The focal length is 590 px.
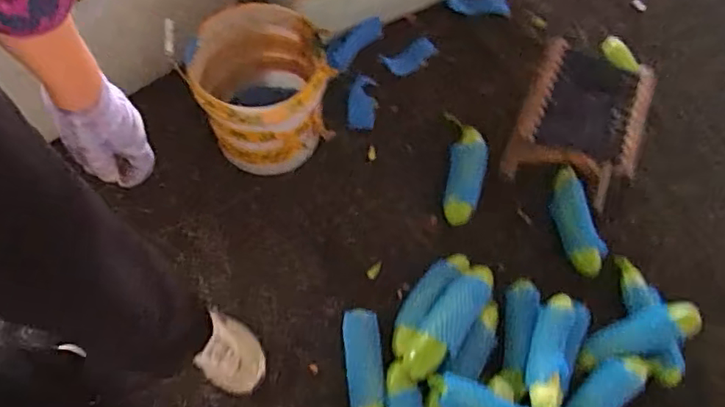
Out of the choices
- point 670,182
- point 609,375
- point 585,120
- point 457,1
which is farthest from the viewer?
point 457,1

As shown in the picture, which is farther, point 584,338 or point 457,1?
point 457,1

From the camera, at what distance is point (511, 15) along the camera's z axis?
143.4cm

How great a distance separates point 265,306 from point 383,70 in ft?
1.939

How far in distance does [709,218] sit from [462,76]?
61.3cm

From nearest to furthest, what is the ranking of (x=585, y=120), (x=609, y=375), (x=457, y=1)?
1. (x=609, y=375)
2. (x=585, y=120)
3. (x=457, y=1)

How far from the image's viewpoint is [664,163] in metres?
1.317

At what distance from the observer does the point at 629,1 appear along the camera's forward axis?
4.936ft

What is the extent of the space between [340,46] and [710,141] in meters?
0.874

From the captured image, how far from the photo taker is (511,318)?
1077 millimetres

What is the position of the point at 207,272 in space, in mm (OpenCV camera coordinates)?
(-293, 131, 1114)

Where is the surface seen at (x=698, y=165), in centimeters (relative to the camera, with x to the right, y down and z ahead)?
(75.7, -8.5, 132.9)

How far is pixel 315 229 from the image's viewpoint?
1179mm

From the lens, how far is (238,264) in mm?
1131

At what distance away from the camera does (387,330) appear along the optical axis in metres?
1.078

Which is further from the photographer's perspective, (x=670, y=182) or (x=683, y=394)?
(x=670, y=182)

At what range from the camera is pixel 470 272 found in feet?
3.585

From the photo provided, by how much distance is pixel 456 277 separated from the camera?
3.559ft

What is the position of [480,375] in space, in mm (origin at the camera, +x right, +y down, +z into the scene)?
(207, 301, 1034)

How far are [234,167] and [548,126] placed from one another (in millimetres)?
634

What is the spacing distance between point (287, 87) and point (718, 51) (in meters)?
1.061

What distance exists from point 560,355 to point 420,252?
31.8 cm

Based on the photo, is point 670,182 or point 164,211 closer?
point 164,211
